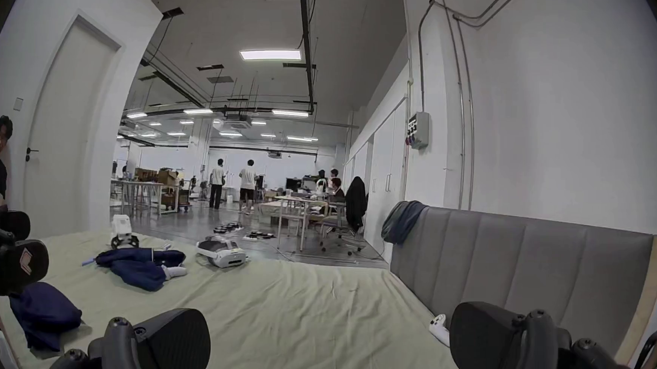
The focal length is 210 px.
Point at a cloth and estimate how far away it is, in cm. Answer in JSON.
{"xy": [405, 213], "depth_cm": 94.7}
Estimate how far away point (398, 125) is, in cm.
302.2
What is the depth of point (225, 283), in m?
0.719
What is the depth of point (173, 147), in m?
6.000
